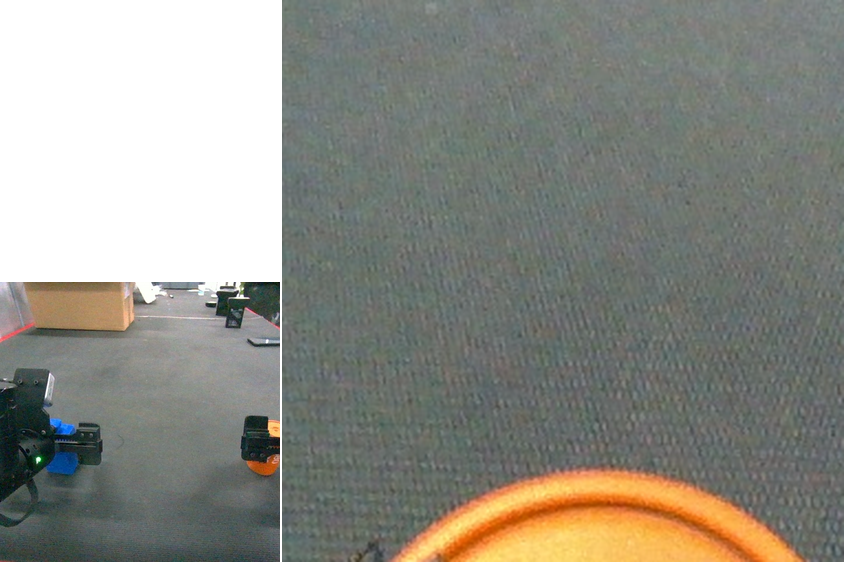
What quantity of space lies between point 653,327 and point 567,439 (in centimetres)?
3.3

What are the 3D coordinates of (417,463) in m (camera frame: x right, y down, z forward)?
(-0.029, 0.036, 0.175)

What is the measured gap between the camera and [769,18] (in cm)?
26.5

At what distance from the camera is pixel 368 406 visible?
0.185 meters

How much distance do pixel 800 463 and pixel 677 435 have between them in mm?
25

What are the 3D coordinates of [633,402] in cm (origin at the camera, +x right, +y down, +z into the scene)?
(1.4, 2.5, 17.9)

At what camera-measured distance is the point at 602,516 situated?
0.080 meters

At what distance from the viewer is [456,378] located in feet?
0.615

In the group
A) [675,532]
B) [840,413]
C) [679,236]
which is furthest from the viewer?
[679,236]

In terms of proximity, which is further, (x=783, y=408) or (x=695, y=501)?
(x=783, y=408)

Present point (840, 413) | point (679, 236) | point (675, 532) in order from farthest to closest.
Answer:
point (679, 236)
point (840, 413)
point (675, 532)

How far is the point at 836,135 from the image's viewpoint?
0.229 meters

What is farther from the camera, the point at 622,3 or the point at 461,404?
the point at 622,3

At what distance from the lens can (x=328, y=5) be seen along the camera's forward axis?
11.20 inches

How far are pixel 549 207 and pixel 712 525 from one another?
147 mm

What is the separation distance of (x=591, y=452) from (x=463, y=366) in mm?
35

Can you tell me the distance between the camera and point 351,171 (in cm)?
23.3

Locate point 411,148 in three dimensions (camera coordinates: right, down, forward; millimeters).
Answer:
(-38, -33, 237)

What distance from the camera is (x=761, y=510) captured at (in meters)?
0.162

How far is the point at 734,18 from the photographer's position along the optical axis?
26.6 cm

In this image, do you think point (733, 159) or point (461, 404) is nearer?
point (461, 404)

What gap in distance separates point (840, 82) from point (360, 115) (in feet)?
0.426

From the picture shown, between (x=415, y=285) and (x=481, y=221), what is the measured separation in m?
0.024
